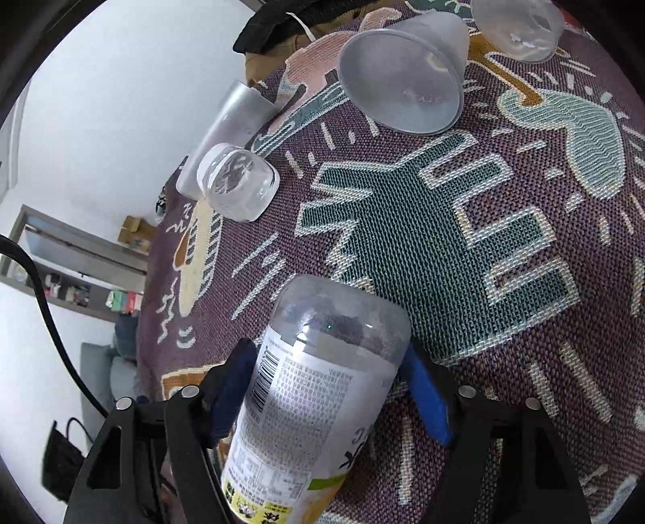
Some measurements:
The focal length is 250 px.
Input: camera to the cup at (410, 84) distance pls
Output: Approx. 11.6 centimetres
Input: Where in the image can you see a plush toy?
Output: I don't see any plush toy in this image.
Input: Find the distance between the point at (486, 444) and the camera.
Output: Approx. 4.7 centimetres
